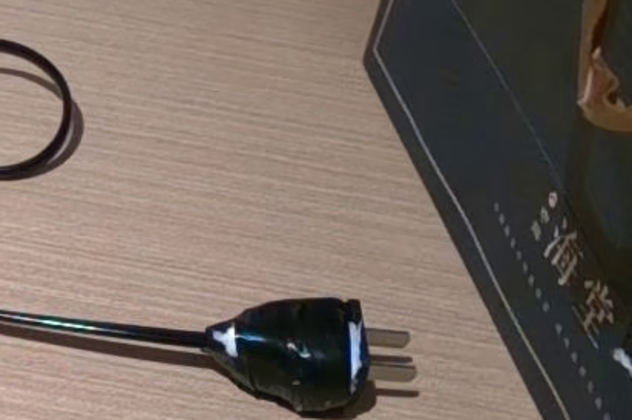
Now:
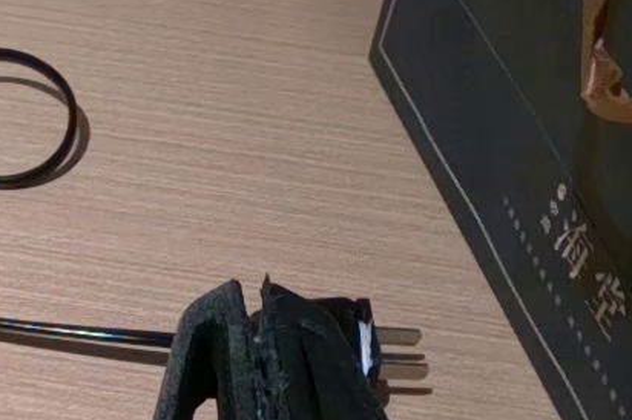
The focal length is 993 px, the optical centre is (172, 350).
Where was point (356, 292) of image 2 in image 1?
[346, 293]
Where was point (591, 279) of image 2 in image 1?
[579, 287]
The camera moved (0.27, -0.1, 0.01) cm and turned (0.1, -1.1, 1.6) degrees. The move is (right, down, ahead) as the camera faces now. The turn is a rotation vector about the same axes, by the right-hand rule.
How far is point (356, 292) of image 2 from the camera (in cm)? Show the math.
Match in image 1: (346, 293)
Lens distortion: small
Corrected for the turn = (346, 293) rotated by (-0.1, 1.1, -1.6) degrees = (364, 289)
Disparity in x = 364 - 356 = 8 px, too small to triangulate
Depth ≈ 32.0 cm
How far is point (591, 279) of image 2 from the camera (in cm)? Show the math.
Match in image 1: (579, 287)
Lens distortion: small
Corrected for the turn = (579, 287) rotated by (-0.1, 1.1, -1.6) degrees = (599, 277)
Disparity in x = 599 - 591 = 8 px, too small to triangulate
Depth ≈ 27.3 cm
